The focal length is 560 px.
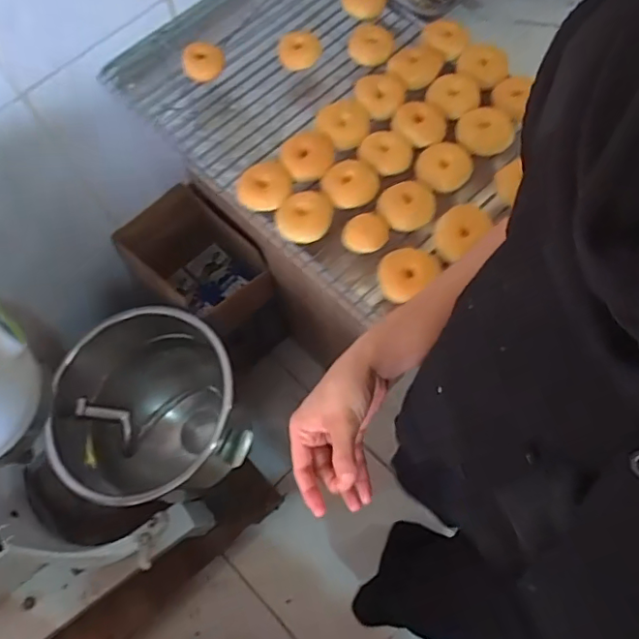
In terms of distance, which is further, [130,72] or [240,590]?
[240,590]

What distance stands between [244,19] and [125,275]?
0.568m

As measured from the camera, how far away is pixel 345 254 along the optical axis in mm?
717

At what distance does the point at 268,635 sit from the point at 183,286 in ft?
2.677

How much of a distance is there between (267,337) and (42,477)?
581mm

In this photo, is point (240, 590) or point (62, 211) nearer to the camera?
point (62, 211)

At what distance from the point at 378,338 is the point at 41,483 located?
1041 millimetres

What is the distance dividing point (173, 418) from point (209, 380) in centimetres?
11.9

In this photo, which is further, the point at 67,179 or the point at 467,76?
the point at 67,179

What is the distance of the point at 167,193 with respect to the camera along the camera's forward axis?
1.116 meters

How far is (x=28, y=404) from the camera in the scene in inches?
25.29

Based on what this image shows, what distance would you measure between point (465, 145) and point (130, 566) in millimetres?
958

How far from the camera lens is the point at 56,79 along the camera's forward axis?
0.786 m

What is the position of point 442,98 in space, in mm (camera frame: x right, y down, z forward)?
(166, -298, 755)

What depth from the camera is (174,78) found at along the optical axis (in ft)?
2.699

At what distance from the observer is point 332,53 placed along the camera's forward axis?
32.52 inches

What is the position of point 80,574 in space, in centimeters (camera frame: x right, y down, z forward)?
(-45.1, 48.2, 106.1)

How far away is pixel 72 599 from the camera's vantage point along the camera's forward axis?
3.464ft

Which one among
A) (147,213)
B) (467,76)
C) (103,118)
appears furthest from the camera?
(147,213)

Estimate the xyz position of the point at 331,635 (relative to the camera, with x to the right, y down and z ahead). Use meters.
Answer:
(0.027, 0.700, 1.244)

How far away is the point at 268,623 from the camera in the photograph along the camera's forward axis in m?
1.272

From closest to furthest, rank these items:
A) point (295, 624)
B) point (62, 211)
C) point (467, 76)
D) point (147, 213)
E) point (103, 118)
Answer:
point (467, 76), point (103, 118), point (62, 211), point (147, 213), point (295, 624)

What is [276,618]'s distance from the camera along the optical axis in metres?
1.277
